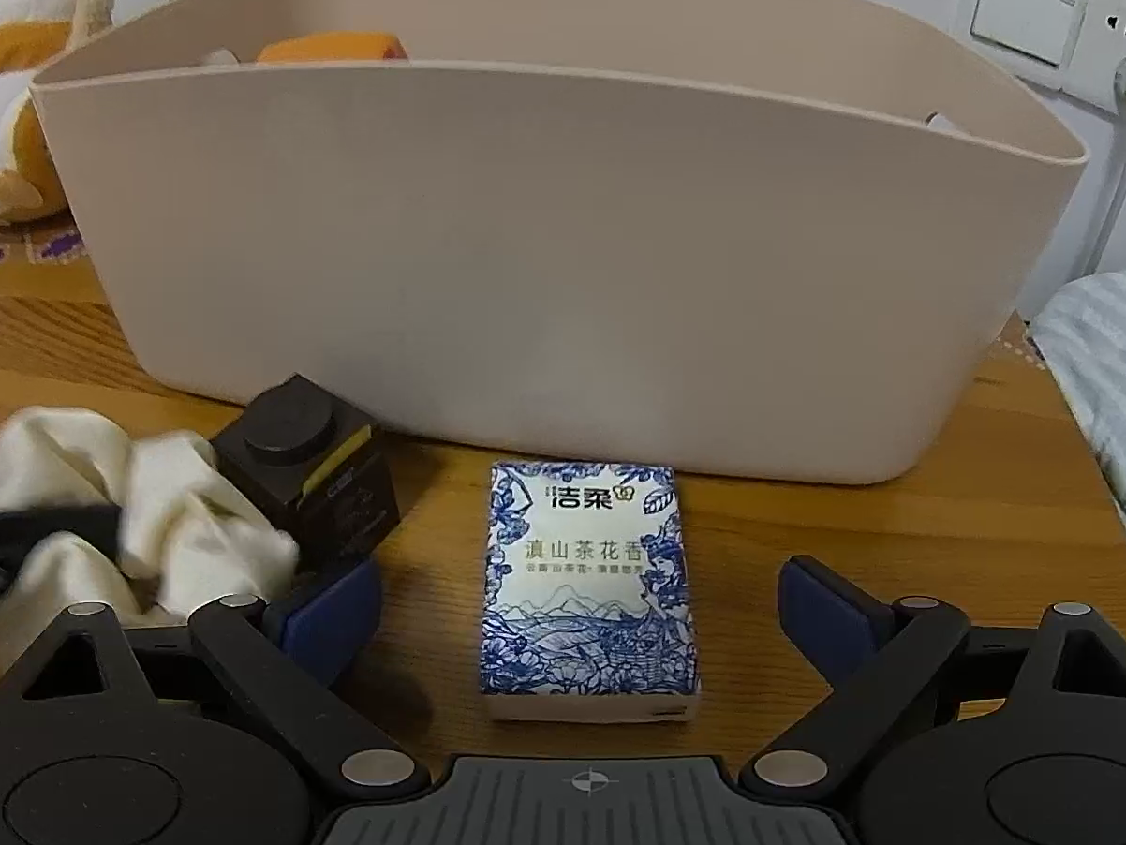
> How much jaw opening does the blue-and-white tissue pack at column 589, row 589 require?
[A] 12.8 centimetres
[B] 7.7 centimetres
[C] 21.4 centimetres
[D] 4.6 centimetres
D
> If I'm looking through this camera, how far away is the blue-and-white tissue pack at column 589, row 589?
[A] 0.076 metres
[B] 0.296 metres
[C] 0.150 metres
C
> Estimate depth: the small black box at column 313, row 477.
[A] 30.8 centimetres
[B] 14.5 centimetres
B
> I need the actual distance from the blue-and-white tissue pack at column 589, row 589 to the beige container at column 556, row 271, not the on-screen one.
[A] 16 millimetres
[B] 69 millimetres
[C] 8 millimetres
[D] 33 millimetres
B
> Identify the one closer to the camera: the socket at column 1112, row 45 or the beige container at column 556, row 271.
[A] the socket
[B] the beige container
B
